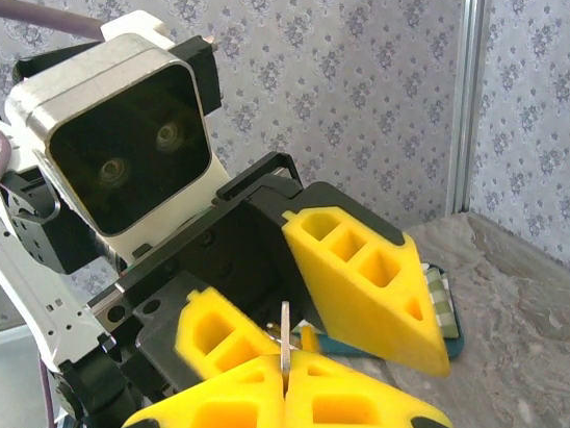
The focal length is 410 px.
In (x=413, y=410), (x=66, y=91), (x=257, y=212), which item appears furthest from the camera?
(x=257, y=212)

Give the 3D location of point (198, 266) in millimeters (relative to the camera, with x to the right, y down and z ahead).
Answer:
(-31, 19, 144)

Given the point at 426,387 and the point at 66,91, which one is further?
the point at 426,387

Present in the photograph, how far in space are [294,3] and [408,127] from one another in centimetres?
34.1

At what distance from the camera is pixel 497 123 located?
0.814 meters

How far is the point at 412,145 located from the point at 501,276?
32.2cm

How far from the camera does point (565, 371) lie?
21.00 inches

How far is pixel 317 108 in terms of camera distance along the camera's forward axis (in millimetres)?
775

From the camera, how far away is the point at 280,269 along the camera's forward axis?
0.529 ft

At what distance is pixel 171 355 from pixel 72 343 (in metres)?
0.414

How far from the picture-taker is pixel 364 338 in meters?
0.138

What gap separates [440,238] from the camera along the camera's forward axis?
2.751 feet

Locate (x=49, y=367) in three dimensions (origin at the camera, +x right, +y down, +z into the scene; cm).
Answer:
(-26.6, 17.3, 44.9)

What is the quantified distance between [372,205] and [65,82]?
84.8 centimetres

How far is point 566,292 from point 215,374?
739 mm

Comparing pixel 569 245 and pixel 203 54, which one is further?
pixel 569 245

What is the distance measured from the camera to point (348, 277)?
0.399 ft

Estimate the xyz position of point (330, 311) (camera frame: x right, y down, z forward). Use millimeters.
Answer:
(16, 36, 147)

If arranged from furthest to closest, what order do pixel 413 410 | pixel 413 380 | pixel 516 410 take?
pixel 413 380 → pixel 516 410 → pixel 413 410

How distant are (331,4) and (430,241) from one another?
489mm

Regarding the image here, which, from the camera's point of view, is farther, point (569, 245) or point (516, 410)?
point (569, 245)

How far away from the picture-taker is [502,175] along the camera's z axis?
2.729ft

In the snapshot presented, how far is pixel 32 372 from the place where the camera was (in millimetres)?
640
